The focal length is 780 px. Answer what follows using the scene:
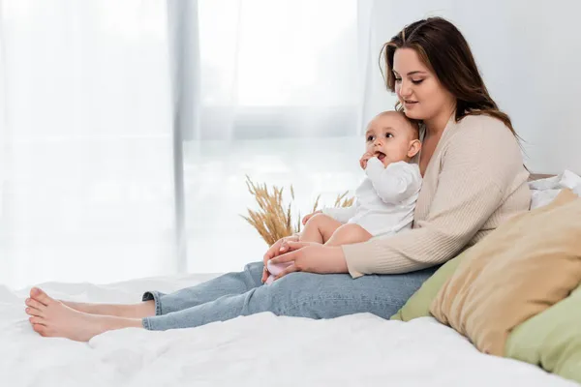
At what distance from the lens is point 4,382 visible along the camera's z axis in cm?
141

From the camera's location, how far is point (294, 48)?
368cm

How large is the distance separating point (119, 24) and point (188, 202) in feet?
2.83

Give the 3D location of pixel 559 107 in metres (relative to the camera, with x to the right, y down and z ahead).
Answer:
(0.86, -0.27, 2.51)

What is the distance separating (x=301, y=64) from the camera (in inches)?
145

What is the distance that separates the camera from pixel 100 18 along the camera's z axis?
11.4ft

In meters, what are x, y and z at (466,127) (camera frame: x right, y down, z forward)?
(0.46, -0.17, 2.04)

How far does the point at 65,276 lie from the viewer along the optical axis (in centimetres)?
354

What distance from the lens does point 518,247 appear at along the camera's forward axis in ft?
5.15

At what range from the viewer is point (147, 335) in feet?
5.48

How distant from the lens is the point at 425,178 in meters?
2.10

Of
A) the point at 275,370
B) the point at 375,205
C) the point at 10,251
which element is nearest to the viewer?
the point at 275,370

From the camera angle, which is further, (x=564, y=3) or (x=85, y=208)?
(x=85, y=208)

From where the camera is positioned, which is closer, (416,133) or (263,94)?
(416,133)

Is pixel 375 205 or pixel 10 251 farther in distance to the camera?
pixel 10 251

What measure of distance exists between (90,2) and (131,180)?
2.65 ft

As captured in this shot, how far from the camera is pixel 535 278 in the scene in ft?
4.80

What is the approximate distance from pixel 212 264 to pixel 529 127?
1664 millimetres

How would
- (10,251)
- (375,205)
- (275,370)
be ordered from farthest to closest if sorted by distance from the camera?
(10,251) → (375,205) → (275,370)

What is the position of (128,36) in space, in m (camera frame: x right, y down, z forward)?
(-0.73, -0.71, 3.52)

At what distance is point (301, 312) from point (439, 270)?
0.34 metres

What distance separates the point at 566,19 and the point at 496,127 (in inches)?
25.6

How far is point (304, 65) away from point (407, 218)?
69.1 inches
